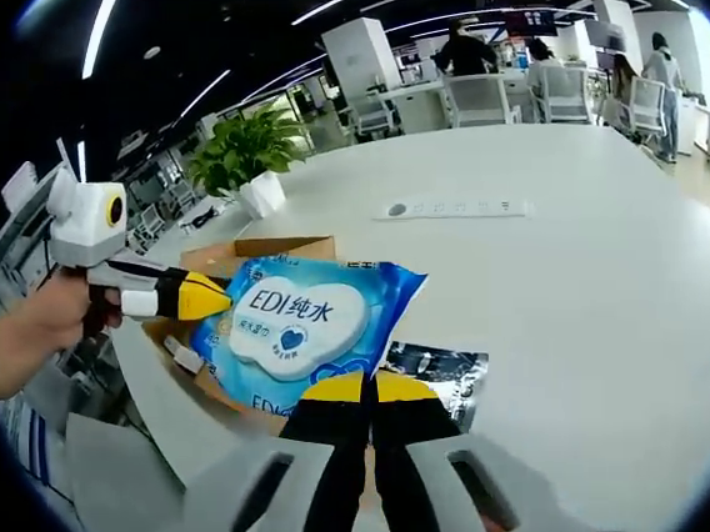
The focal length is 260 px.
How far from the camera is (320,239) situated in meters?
0.450

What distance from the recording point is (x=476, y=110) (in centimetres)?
158.2

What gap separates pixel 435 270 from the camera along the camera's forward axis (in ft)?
1.169

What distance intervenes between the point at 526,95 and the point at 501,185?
2518mm

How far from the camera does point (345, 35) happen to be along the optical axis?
12.807 feet

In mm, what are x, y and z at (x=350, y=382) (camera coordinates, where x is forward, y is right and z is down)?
(101, -2, 48)

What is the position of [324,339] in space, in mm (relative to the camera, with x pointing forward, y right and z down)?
(145, -18, 41)

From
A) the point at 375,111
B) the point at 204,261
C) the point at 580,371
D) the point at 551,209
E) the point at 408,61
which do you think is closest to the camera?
the point at 580,371

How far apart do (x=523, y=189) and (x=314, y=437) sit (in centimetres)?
52.6

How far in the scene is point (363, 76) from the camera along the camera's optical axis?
14.708 feet

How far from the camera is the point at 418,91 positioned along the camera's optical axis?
2.532m

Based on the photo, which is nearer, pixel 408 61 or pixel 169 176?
pixel 408 61

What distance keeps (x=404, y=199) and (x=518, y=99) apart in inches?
100.64

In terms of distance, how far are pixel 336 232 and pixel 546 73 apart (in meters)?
2.326

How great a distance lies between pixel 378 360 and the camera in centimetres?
12.7

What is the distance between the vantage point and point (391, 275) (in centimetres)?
15.3

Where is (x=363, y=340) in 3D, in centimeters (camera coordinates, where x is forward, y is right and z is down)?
(13.8, 0.4, 4.0)

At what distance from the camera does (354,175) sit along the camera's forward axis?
2.513 feet

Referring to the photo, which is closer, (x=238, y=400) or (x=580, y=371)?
(x=238, y=400)

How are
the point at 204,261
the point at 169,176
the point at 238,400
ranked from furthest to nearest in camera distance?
the point at 169,176 > the point at 204,261 > the point at 238,400

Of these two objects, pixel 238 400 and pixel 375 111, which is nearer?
pixel 238 400

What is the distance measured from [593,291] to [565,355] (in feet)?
0.325

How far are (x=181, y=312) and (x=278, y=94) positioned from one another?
22.296 feet
